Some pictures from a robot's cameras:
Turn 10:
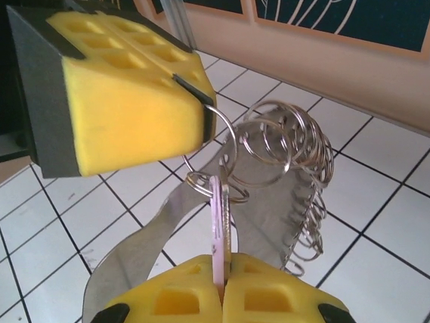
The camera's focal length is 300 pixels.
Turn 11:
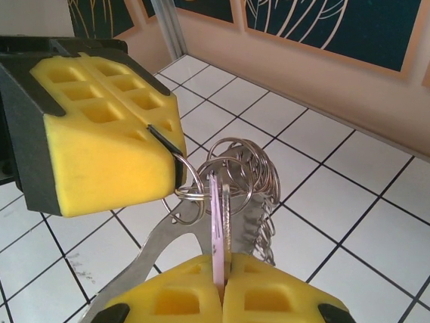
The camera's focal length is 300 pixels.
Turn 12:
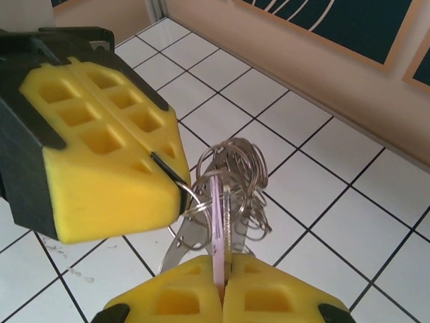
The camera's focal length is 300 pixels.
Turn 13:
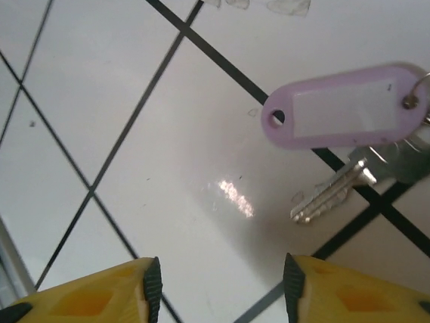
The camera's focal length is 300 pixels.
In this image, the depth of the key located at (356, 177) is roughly 0.092 metres.
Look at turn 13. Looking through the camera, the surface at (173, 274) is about 0.136 metres away.
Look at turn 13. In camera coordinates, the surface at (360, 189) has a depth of 0.093 metres.
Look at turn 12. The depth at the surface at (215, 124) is 0.549 metres.
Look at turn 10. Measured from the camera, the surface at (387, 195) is 0.406 metres away.
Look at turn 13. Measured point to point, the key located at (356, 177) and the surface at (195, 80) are 0.072 metres apart.
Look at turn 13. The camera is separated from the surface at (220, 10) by 0.116 metres.
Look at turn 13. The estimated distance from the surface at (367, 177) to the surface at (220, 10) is 0.082 metres.
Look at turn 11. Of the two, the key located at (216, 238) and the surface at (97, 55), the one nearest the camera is the key located at (216, 238).
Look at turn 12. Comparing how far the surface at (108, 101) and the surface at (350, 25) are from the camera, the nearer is the surface at (108, 101).
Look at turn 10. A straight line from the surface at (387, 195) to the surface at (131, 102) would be 0.421 metres long.
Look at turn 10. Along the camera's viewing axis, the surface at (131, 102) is 0.082 metres out.
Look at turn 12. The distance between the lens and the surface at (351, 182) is 0.458 metres.
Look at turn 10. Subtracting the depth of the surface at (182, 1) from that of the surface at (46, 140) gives -0.656 metres.
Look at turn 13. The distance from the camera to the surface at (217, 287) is 0.123 metres.
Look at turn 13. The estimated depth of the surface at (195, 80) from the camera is 0.124 metres.
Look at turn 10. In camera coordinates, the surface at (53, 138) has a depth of 0.096 metres.
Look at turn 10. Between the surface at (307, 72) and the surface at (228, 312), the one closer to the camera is the surface at (228, 312).
